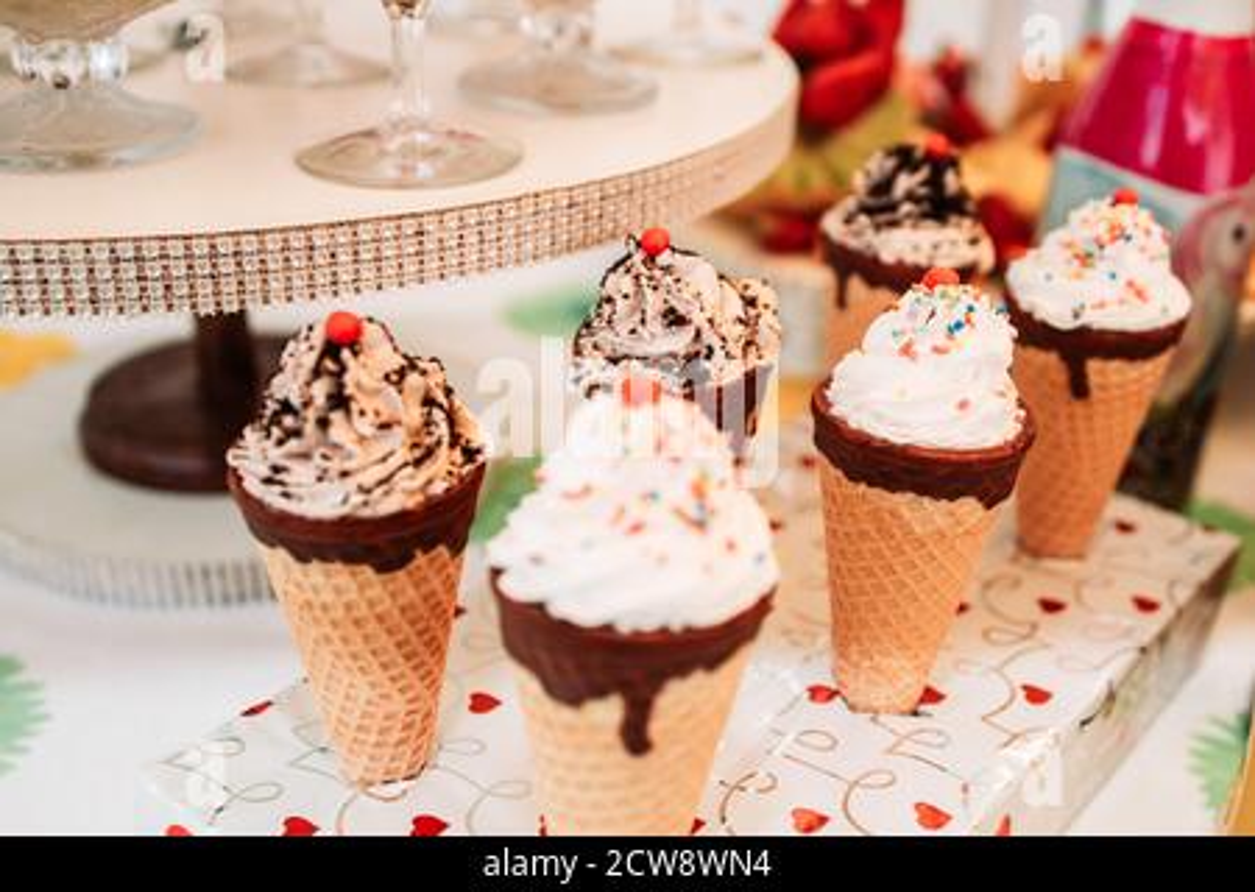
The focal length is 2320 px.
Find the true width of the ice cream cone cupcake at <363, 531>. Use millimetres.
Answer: 44 millimetres
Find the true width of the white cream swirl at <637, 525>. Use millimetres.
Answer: 52 millimetres
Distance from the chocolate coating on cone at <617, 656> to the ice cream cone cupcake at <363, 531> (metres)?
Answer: They're about 0.066 metres apart.
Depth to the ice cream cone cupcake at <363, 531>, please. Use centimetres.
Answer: About 46.8 centimetres.
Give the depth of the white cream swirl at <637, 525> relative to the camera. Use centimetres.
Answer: The white cream swirl at <637, 525> sits about 43.4 centimetres away.
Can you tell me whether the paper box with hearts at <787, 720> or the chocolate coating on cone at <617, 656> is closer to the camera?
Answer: The nearer one is the chocolate coating on cone.
